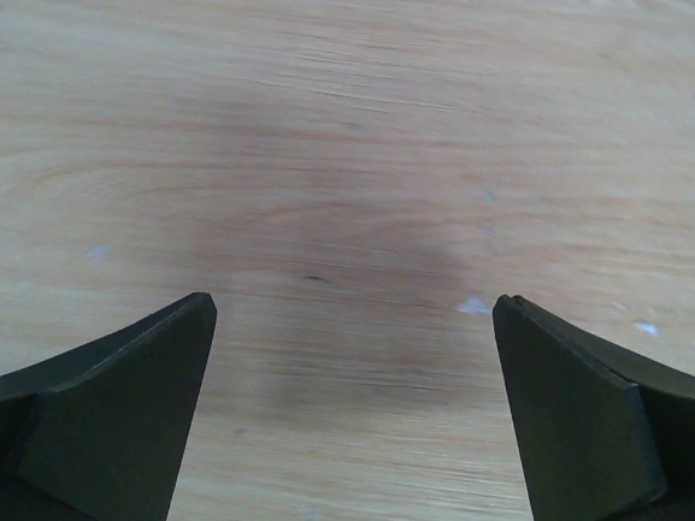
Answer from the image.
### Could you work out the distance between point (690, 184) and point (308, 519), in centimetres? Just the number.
19.9

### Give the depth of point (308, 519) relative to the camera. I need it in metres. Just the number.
0.165

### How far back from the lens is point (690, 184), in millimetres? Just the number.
191

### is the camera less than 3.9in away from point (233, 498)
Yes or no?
no

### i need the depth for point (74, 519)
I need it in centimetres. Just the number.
8.1

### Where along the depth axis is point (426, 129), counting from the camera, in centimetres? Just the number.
19.2

